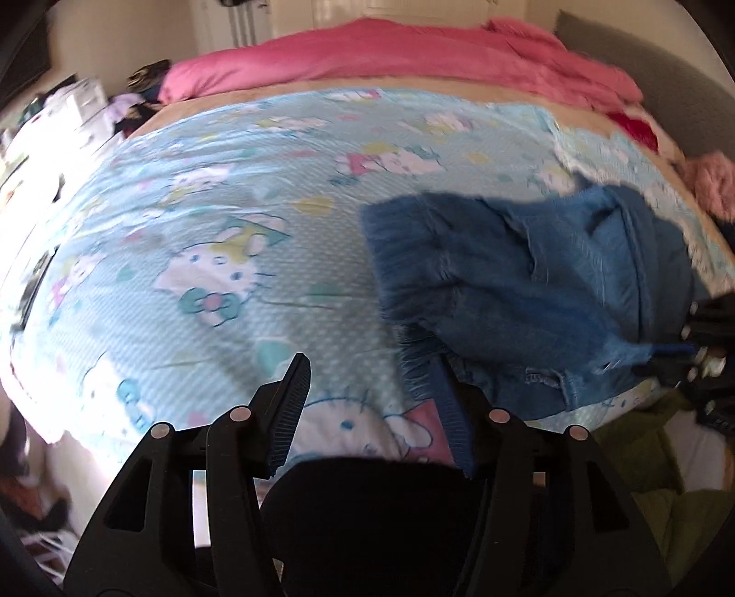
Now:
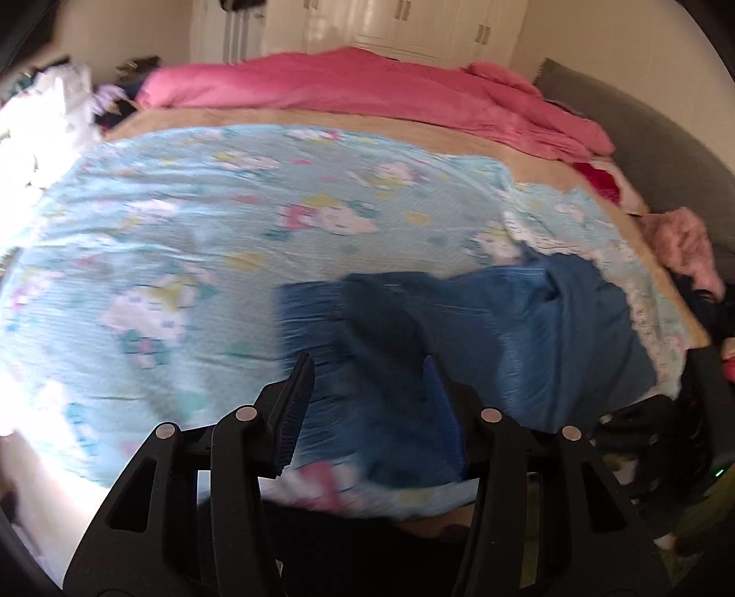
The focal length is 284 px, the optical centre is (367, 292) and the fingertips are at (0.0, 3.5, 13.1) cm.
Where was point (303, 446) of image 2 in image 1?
[408, 382]
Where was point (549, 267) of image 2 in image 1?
[609, 190]
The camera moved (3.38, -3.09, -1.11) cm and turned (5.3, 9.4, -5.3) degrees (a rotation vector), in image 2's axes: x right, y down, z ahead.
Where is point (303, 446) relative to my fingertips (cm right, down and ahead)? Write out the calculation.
Same point in image 1: (408, 382)
Lens distortion: too large to triangulate
Depth by eye ≈ 15.2 cm
Right of the camera ≈ -3.9 cm
Down from the camera ≈ 9.4 cm
From the fingertips = (right, down, depth) - fingertips = (-3.9, 9.4, 15.2) - (0.0, 3.5, 13.1) = (-3.9, 5.9, 2.1) cm
Would closing now pinch that exact spot? no
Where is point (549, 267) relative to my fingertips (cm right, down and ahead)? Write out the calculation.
Same point in image 1: (609, 190)
Lens distortion: too large to triangulate
Depth by eye ≈ 26.7 cm
Right of the camera ≈ 20.3 cm
Down from the camera ≈ -2.8 cm
From the fingertips = (right, down, depth) - fingertips = (20.3, -2.8, 26.7) - (0.0, 3.5, 13.1) = (20.3, -6.3, 13.6) cm
Would closing now pinch that exact spot? no
